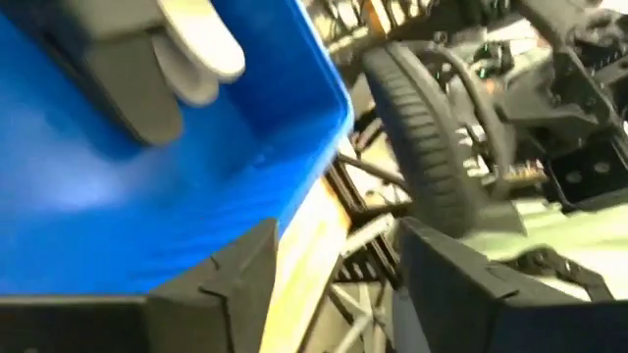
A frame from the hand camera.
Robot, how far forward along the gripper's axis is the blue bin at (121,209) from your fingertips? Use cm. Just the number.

25.5

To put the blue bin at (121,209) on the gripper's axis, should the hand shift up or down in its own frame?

down

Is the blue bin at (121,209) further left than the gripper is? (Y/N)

Y

